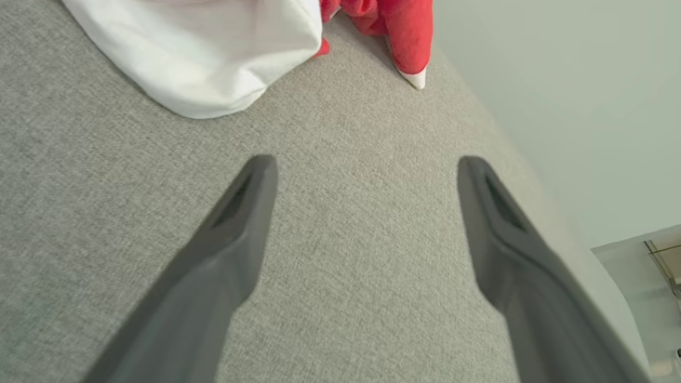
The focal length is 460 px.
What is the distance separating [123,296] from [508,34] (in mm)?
729

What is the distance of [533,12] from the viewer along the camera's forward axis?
68.6 centimetres

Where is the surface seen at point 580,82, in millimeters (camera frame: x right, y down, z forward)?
(412, -188, 755)

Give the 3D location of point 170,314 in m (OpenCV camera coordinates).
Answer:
(-0.024, 0.017, 0.066)

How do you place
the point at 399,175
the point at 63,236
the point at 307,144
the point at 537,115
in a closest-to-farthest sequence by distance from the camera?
the point at 63,236 < the point at 307,144 < the point at 399,175 < the point at 537,115

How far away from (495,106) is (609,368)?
2.706ft

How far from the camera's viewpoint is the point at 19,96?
13.5cm

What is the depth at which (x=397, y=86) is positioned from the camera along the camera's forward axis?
0.304 metres

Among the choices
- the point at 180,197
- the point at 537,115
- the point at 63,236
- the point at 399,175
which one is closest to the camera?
the point at 63,236

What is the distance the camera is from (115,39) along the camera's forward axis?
0.151 meters

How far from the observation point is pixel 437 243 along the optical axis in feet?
0.891

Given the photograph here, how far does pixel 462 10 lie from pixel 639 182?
51.3 cm

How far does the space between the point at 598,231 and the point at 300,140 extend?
99.3 centimetres

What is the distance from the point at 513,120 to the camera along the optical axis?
2.753 feet

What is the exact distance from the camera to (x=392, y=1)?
0.816ft

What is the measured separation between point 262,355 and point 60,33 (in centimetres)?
13.4

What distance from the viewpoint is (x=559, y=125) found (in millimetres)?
825

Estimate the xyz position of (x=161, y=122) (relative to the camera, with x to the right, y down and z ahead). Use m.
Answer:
(-0.065, -0.025, 0.165)

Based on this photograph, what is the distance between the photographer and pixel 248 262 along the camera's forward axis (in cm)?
8.3

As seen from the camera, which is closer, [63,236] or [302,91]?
[63,236]

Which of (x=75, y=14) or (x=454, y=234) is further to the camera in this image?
(x=454, y=234)

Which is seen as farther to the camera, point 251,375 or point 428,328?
point 428,328

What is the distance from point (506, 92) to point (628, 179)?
326mm
